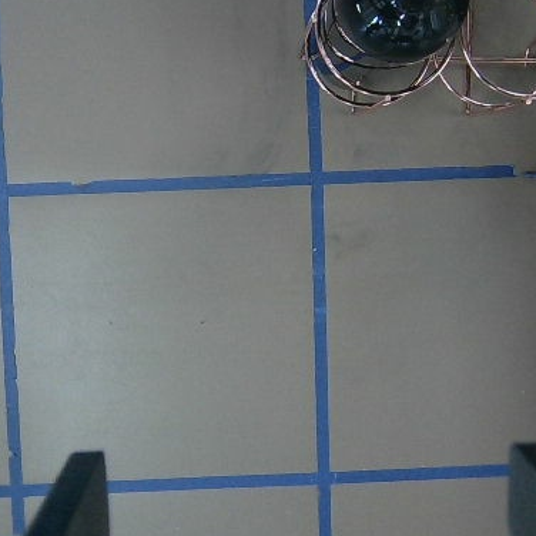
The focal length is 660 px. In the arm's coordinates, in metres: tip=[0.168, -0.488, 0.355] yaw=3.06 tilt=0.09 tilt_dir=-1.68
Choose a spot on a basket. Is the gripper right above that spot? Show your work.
Basket: at (509, 77)
Going straight down, the gripper lands at: (270, 292)
Error right in the picture: about 0.186 m
Error up in the picture: about 0.164 m
Picture right, in the arm's axes = (cos(yaw), sin(yaw)) = (cos(3.06), sin(3.06)) = (-0.997, 0.082)
Picture up, in the arm's axes = (-sin(yaw), cos(yaw)) = (-0.082, -0.997)
Move = error right * picture right + error up * picture up = 0.186 * (-0.997, 0.082) + 0.164 * (-0.082, -0.997) = (-0.199, -0.148) m
New position = tip + move = (0.168, -0.488) + (-0.199, -0.148) = (-0.031, -0.636) m
Length of the move = sqrt((-0.199)^2 + (-0.148)^2) = 0.248 m
Lined up (within 0.02 m)? 0.248 >= 0.02, so no
